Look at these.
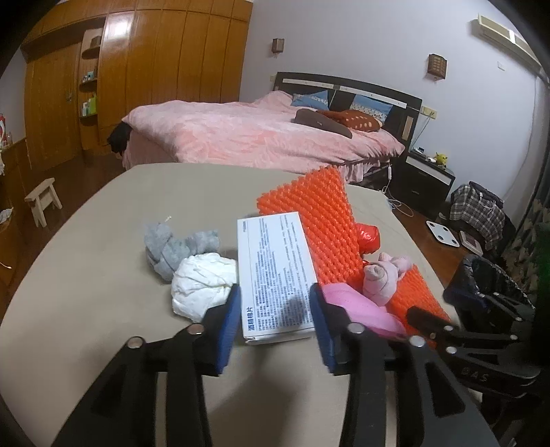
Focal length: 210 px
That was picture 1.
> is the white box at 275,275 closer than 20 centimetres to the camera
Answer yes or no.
yes
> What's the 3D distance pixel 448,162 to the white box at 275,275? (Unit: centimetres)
That's roughly 223.5 centimetres.
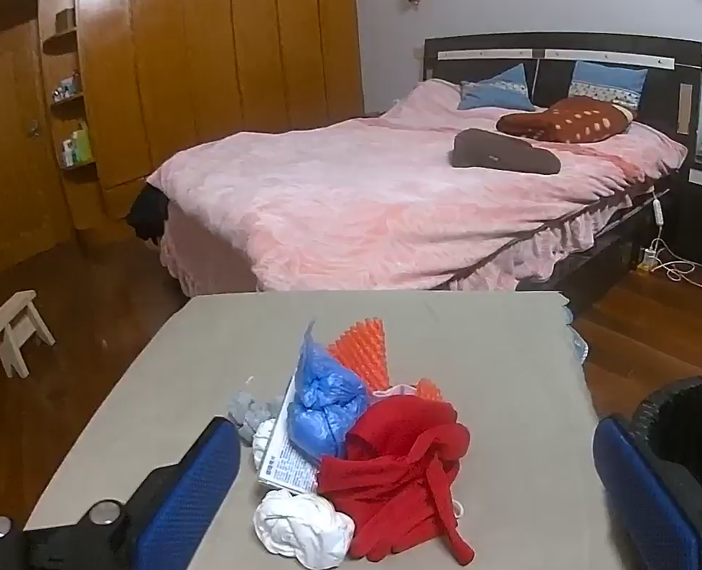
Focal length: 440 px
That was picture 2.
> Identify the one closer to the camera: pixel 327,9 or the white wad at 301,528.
The white wad at 301,528 is nearer.
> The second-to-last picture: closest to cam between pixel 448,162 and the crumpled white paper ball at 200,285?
Should be the crumpled white paper ball at 200,285.
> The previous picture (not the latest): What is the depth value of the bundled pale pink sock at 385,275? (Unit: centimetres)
Looks like 16.7 centimetres.
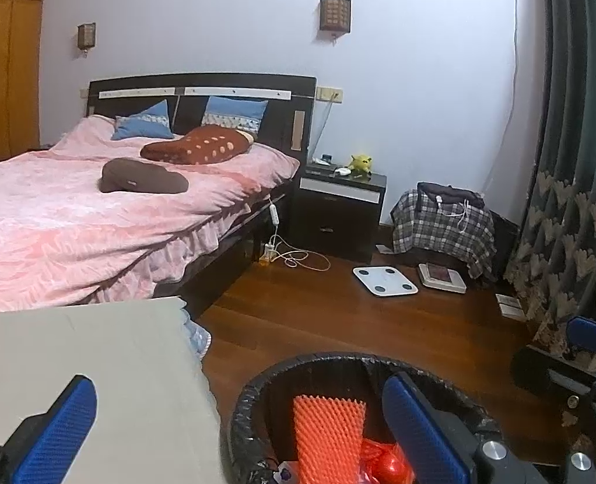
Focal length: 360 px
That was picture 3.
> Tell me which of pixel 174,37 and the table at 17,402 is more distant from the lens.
I'd go with pixel 174,37.
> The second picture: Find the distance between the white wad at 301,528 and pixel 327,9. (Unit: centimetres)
They're about 376.5 centimetres apart.
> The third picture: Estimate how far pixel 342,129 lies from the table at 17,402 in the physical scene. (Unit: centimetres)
My estimate is 218.9 centimetres.
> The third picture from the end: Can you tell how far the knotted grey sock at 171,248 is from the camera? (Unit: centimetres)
16.2 centimetres.
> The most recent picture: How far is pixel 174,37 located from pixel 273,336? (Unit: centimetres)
It comes to 224.9 centimetres.
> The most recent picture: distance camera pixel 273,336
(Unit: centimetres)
Maybe 132.4 centimetres.
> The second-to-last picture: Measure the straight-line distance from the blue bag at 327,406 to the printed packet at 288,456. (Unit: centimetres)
I get 5.5 centimetres.
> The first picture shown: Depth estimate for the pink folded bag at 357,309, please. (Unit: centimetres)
Estimated at 15.0 centimetres.
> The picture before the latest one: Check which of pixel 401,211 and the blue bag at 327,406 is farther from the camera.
Pixel 401,211, I'd say.
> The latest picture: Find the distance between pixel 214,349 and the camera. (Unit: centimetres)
The depth is 120.5 centimetres.
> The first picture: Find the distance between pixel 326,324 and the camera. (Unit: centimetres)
Depth: 8.3 centimetres.
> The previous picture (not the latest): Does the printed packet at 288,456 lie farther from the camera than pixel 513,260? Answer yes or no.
no
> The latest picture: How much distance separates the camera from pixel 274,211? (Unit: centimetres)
It's about 184.7 centimetres away.
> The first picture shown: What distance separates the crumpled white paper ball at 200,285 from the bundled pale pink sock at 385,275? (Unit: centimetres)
About 15.2 centimetres, straight-line.
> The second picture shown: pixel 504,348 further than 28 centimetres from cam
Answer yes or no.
yes
